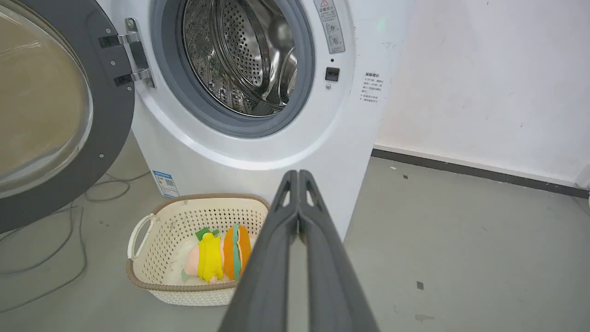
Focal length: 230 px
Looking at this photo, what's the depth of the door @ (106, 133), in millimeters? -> 452 millimeters.
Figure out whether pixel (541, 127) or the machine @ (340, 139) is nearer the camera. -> The machine @ (340, 139).
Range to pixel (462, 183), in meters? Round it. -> 0.90 meters.
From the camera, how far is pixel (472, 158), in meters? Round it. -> 0.89 meters.
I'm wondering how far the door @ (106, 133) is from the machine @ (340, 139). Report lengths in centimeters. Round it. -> 47 centimeters.
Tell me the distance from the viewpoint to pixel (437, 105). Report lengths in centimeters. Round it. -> 82 centimeters.
